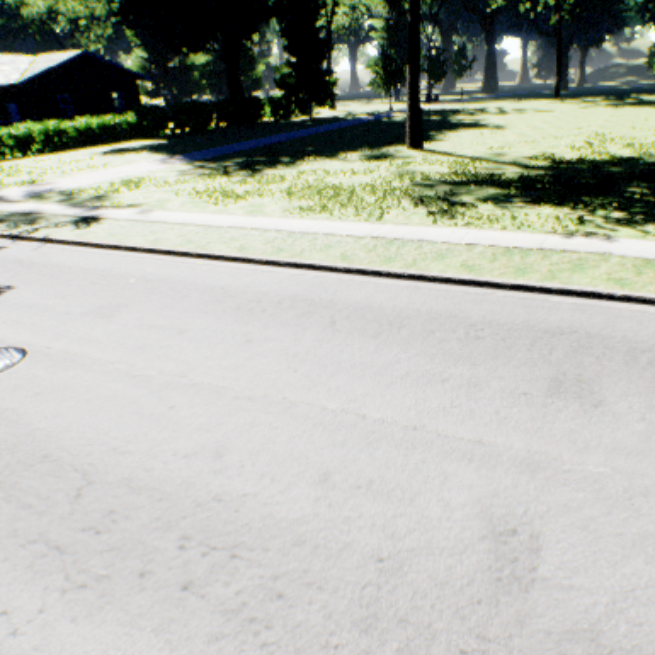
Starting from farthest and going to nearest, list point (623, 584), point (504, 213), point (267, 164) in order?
1. point (267, 164)
2. point (504, 213)
3. point (623, 584)

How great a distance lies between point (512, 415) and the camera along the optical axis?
5888mm

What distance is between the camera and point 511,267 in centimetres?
988

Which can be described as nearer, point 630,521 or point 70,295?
point 630,521

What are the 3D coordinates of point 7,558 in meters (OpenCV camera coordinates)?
(-2.63, 1.93, 5.03)

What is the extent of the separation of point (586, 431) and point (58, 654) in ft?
16.1

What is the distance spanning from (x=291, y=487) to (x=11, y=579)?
2.31 m

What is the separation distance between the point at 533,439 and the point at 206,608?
133 inches

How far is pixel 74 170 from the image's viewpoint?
2884 centimetres

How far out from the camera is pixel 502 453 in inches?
211

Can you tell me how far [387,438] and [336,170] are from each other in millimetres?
18304

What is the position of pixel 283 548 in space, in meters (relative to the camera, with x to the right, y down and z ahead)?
(-0.33, 1.82, 4.67)

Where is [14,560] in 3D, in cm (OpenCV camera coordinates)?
(-256, 193, 500)

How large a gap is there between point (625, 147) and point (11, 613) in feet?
86.0

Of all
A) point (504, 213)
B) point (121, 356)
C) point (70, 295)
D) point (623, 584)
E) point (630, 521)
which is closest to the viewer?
point (623, 584)

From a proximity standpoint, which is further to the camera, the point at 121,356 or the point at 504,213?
the point at 504,213

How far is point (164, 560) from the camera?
4751mm

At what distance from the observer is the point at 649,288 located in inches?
330

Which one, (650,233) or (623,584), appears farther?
(650,233)

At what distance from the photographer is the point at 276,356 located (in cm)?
785

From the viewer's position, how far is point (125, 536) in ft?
16.6

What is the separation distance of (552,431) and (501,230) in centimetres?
764

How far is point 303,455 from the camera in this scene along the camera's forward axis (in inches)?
226
